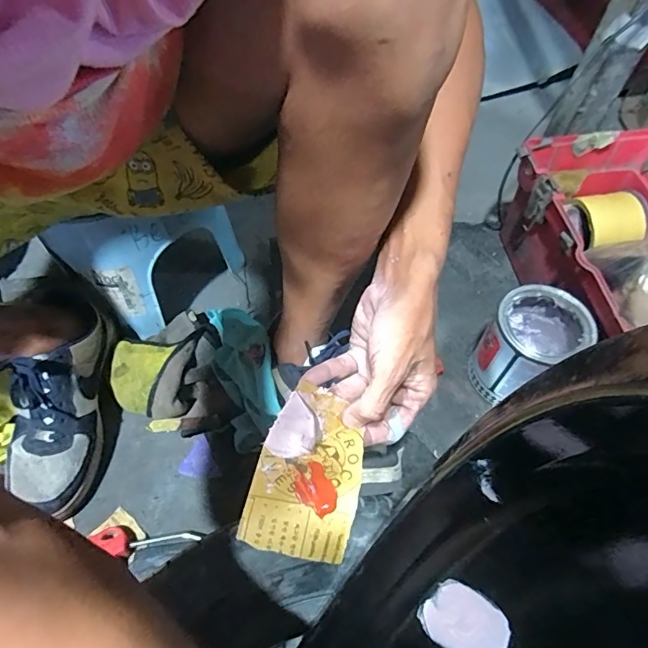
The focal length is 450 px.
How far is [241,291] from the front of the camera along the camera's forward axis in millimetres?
682

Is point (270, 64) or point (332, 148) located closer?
point (270, 64)

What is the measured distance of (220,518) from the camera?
0.498 m

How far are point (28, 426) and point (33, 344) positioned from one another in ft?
0.321

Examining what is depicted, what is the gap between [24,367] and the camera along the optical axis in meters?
0.480

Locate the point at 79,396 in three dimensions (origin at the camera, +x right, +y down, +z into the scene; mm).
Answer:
(-281, 84, 518)

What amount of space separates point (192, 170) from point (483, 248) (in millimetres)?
529

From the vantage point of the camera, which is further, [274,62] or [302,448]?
[302,448]

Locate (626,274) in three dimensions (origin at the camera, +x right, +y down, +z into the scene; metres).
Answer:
(0.319, -0.053, 0.475)

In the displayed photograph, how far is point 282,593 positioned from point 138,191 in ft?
1.129

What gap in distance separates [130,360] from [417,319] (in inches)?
15.56

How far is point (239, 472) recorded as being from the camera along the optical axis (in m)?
0.517

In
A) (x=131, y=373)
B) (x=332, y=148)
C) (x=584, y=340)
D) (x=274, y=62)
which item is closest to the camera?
(x=274, y=62)

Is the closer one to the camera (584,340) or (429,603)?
(429,603)

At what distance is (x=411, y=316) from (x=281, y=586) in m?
0.236

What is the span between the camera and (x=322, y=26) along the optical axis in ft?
0.663

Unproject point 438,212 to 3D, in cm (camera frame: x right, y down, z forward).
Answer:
(8.7, -8.5, 34.2)

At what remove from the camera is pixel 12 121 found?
18.4 cm

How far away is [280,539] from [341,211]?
0.215m

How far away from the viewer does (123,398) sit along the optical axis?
0.561 meters

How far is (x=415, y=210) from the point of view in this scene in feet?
1.133

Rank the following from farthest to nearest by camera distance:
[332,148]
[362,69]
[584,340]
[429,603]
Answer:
1. [584,340]
2. [429,603]
3. [332,148]
4. [362,69]

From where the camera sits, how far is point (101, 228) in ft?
1.649
